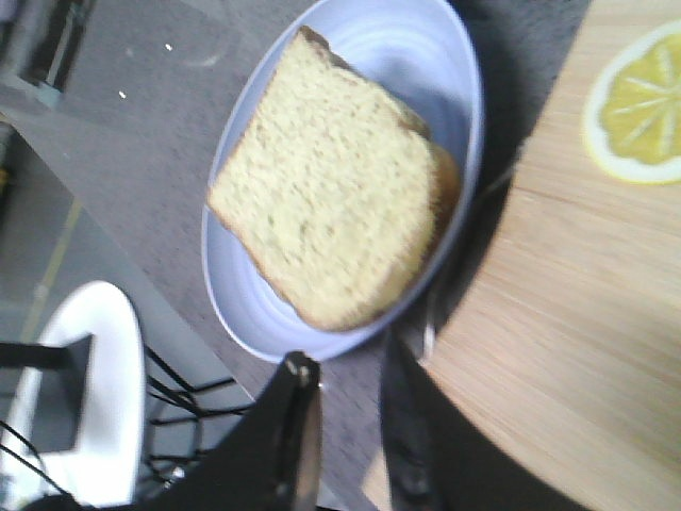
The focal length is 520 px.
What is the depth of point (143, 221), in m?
0.531
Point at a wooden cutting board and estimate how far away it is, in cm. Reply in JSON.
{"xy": [559, 348], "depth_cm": 19.1}
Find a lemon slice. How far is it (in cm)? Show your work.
Pixel: (632, 111)
Edge pixels: (632, 44), (632, 180)
Size in the image = 180 - 44 = 136 px
Real size: about 5.1 cm
Depth = focal length * real size / size in the image = 520 * 5.1 / 136 = 19.5 cm
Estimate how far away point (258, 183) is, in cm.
28.0
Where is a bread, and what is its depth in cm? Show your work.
Pixel: (334, 188)
Edge pixels: (261, 272), (400, 101)
Size in the image = sqrt((400 - 261)^2 + (272 - 101)^2) = 220 px
Real size: about 11.0 cm
Depth = focal length * real size / size in the image = 520 * 11.0 / 220 = 26.0 cm
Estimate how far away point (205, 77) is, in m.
0.495
